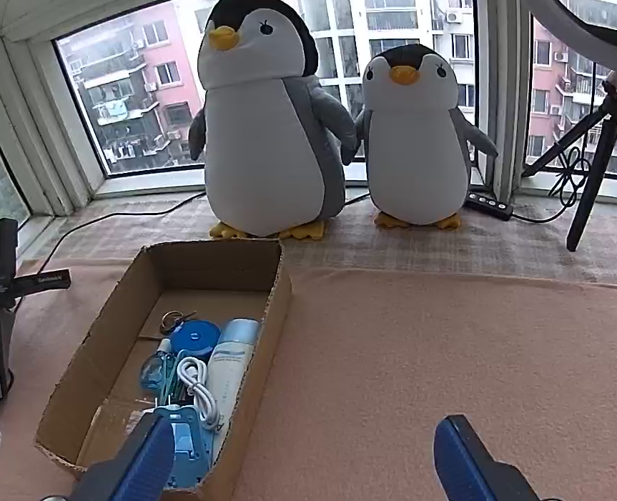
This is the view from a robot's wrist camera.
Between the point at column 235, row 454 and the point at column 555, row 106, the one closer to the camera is the point at column 235, row 454.
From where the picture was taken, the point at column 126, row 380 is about 407 mm away.
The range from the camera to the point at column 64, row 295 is 546 mm.
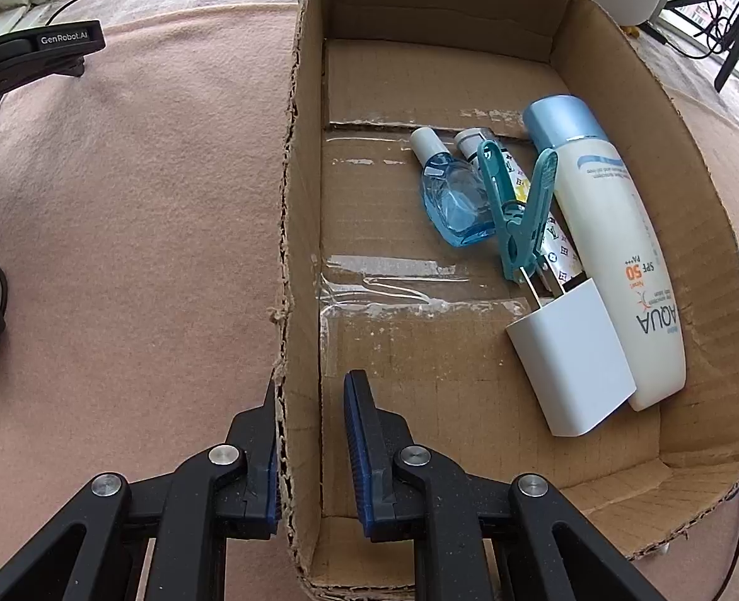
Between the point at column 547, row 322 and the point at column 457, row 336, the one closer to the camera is the point at column 547, row 322.
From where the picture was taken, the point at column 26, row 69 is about 110 mm away.
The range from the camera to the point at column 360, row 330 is 141 mm.
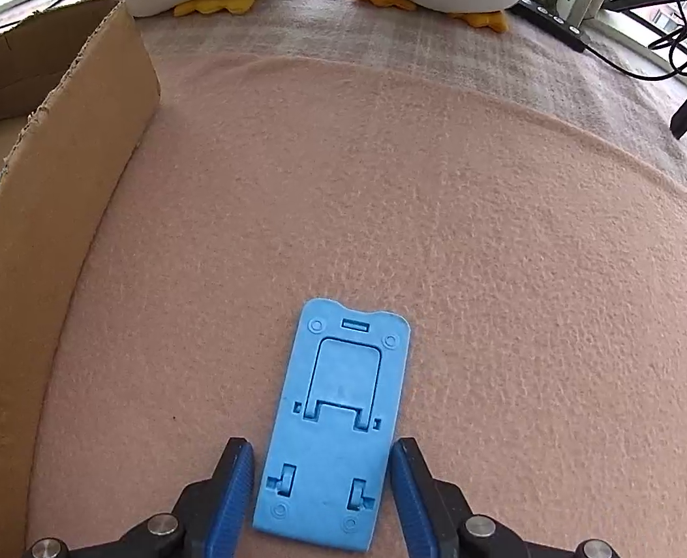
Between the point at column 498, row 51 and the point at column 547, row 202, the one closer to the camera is the point at column 547, row 202.
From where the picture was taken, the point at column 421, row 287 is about 144 mm away.
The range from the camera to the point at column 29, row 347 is 106 mm.
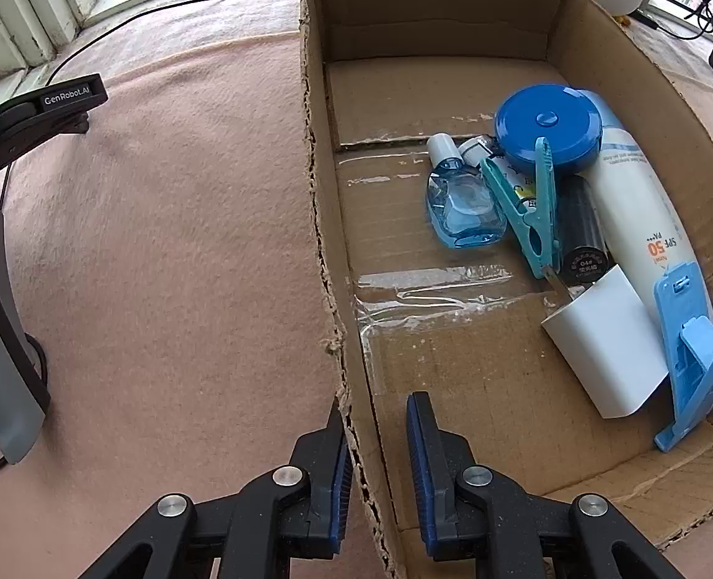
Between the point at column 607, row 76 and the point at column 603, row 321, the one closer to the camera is the point at column 603, row 321.
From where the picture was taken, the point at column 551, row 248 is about 134 mm away.
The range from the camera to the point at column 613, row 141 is 137 mm.
